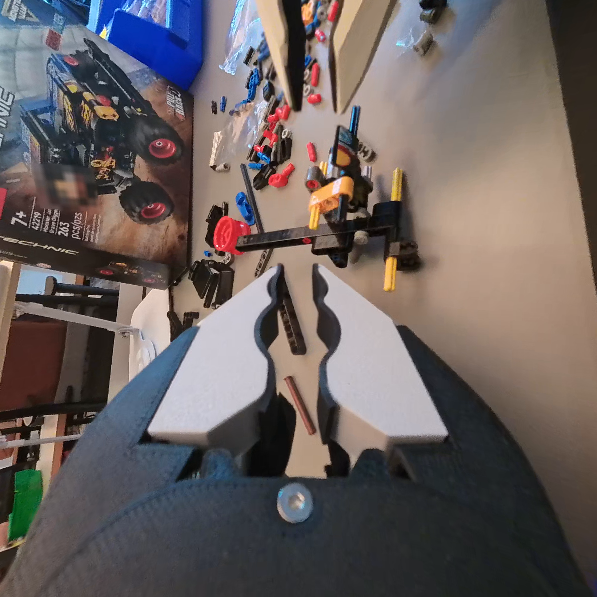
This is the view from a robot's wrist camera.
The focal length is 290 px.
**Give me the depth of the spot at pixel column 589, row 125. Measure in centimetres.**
9.7 cm

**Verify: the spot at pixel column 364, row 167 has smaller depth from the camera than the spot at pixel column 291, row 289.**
yep

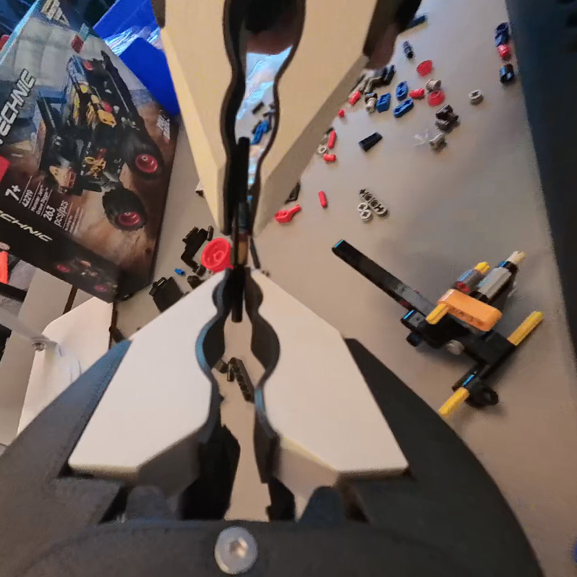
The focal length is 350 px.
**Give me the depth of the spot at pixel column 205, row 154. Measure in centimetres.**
11.8 cm

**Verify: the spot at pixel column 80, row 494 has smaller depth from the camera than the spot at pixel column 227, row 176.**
yep

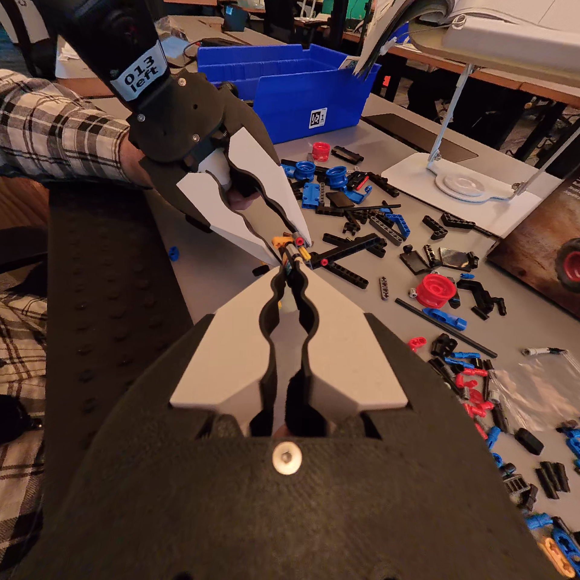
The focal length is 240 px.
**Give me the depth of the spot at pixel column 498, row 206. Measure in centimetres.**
37.0 cm

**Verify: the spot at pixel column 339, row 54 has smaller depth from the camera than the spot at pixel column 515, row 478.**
nope

